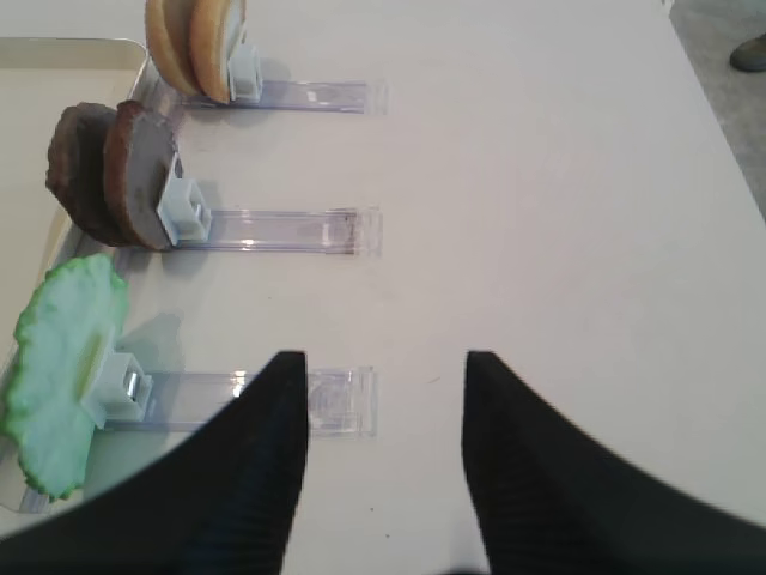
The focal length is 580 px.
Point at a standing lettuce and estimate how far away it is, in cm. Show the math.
Pixel: (60, 361)
Endpoints: (37, 491), (83, 257)
Size in the image = √((83 - 37)² + (491 - 257)²) = 238 px
Real size ≈ 10.1 cm
Depth = focal length × real size / size in the image = 580 × 10.1 / 238 = 24.6 cm
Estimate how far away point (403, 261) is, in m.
0.368
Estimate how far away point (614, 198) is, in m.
0.414
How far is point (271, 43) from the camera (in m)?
0.506
